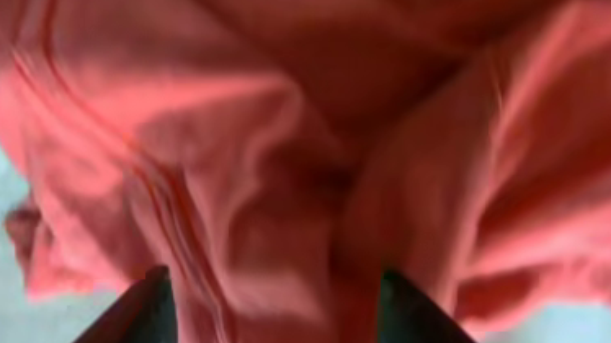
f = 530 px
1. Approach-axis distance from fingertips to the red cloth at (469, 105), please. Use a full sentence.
In the gripper's forward direction, the gap from the tips to the red cloth at (469, 105) measures 6.1 centimeters.
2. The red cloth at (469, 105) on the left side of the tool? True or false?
False.
